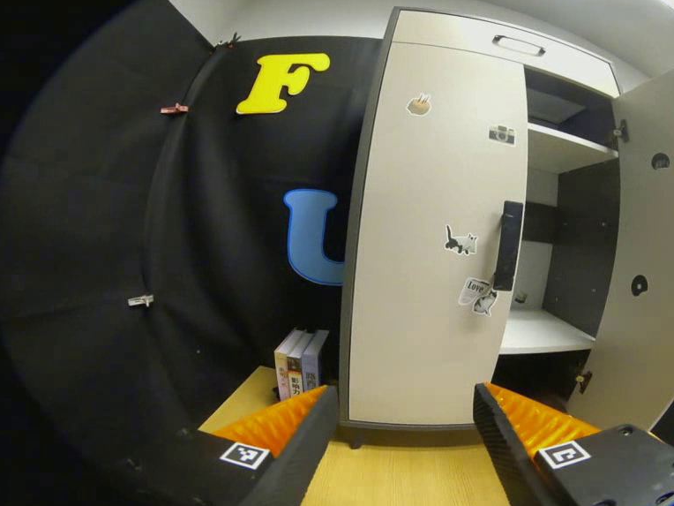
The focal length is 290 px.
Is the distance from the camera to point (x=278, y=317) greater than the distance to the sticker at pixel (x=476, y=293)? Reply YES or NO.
YES.
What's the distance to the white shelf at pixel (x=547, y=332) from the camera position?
Approx. 44.3 centimetres.
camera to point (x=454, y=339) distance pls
Approx. 39.8 centimetres.
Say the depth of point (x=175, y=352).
Approx. 83.4 centimetres.
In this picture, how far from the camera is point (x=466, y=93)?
Approx. 35.7 centimetres.
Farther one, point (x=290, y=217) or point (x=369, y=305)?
Point (x=290, y=217).
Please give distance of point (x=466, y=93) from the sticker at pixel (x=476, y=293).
Approx. 37.4 centimetres.
